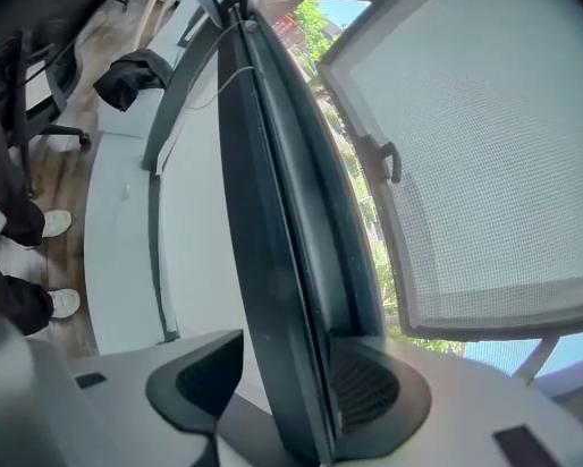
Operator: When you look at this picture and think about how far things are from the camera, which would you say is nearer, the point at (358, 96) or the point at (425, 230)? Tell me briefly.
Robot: The nearer one is the point at (425, 230).
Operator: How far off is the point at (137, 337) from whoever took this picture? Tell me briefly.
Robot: Close to 51.5 centimeters.
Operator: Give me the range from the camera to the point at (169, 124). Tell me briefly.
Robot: It's 56.4 centimeters away.
